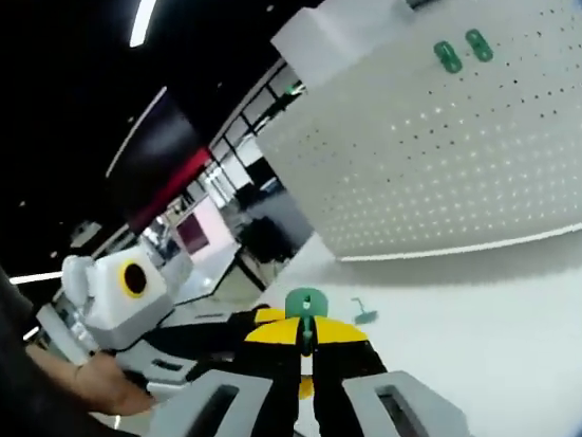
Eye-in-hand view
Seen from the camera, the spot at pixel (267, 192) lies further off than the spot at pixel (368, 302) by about 2.52 m.
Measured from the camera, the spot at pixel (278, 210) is 2.69 m away.
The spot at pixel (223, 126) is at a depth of 4.98 m.
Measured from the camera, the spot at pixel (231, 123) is 4.78 m away.
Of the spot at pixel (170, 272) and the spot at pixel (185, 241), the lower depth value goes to the spot at pixel (185, 241).
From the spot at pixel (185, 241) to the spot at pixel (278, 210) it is 1.76 m.
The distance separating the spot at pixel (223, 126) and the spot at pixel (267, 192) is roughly 3.11 m.
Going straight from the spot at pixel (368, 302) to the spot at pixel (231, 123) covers 5.23 m.
